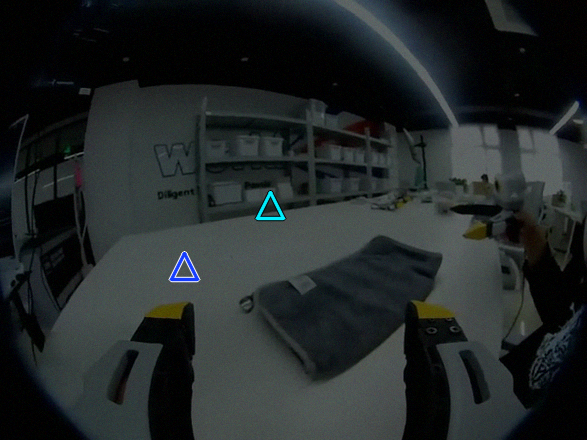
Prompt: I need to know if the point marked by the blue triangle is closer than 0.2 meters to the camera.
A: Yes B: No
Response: B: No

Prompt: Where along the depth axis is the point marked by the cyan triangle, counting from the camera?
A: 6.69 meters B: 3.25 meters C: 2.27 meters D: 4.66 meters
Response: B: 3.25 meters

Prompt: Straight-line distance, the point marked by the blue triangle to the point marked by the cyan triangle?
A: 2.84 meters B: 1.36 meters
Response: A: 2.84 meters

